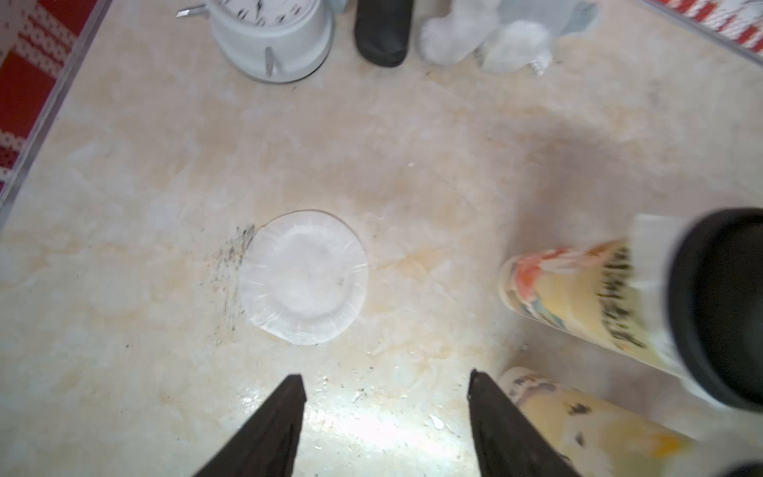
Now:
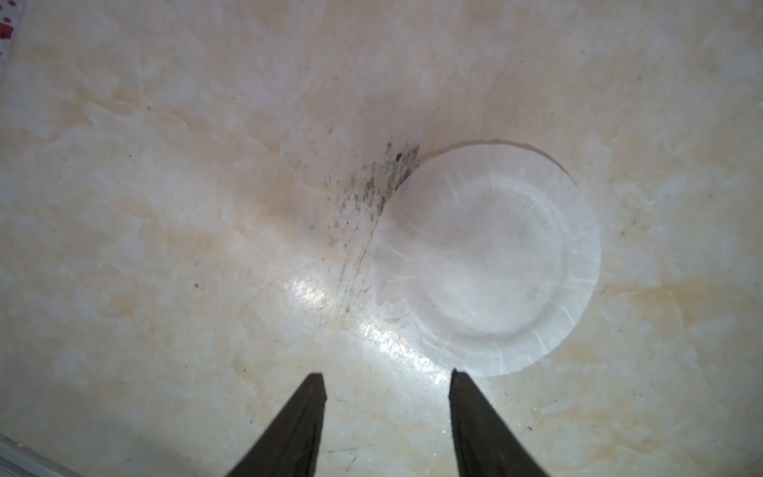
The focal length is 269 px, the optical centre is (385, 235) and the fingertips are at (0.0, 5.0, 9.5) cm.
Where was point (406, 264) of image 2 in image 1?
[262, 288]
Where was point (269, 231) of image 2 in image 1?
[174, 294]
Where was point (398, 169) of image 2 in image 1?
[246, 238]
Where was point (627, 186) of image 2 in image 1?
[367, 214]
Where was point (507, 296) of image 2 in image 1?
[327, 288]
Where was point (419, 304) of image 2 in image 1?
[275, 308]
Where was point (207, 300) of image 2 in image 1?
[135, 354]
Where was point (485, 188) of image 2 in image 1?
[294, 234]
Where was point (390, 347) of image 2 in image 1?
[266, 344]
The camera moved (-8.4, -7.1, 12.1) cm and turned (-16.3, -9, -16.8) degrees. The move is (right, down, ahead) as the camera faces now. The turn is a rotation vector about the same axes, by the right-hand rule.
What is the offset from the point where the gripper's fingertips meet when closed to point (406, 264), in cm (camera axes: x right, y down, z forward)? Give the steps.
Match in image 1: (262, 288)
Lens distortion: small
Without the rotation = (262, 288) rotated by (16.3, 9, 16.8) degrees = (311, 181)
Disparity in x = 311 - 406 = -95 px
Pixels from centre = 311 - 385 = -74 px
Depth = (focal length × move right - pixels from centre × move ahead) / disparity = (269 × (-8.4) - (-74) × 12.1) / (-95) = (-2259.6 - (-895.4)) / (-95) = -1364.2 / (-95) = 14.4 cm
Right of the camera = (x - centre x) × depth / focal length = (406 - 385) × 14.4 / 269 = 1.1 cm
Down from the camera = (y - centre y) × depth / focal length = (264 - 235) × 14.4 / 269 = 1.6 cm
Offset = (right, down, depth) - fingertips = (1.1, 1.6, 14.4) - (0.0, 5.0, 9.5) = (1.1, -3.4, 4.9) cm
Between the fingers? no
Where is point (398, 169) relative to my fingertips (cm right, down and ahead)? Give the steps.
Match in image 1: (246, 238)
Lens distortion: small
Without the rotation = (246, 238) rotated by (16.3, 9, 16.8) degrees = (305, 128)
Disparity in x = 305 - 398 = -93 px
Pixels from centre = 305 - 385 = -80 px
Depth = (focal length × move right - pixels from centre × move ahead) / disparity = (269 × (-8.4) - (-80) × 12.1) / (-93) = (-2259.6 - (-968)) / (-93) = -1291.6 / (-93) = 13.9 cm
Right of the camera ≈ 0.7 cm
Down from the camera ≈ -3.2 cm
Offset = (right, down, depth) - fingertips = (0.7, -3.2, 13.9) - (0.0, 5.0, 9.5) = (0.7, -8.2, 4.4) cm
Between the fingers? no
